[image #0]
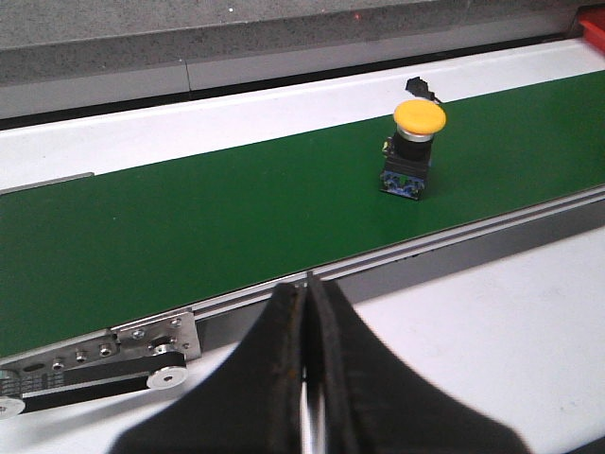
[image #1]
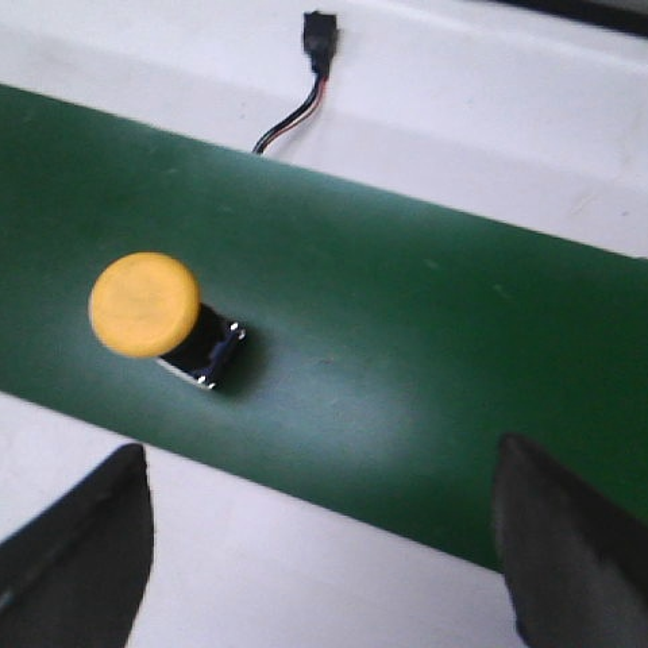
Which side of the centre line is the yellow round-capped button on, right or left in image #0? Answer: right
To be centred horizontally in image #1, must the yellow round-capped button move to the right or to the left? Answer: right
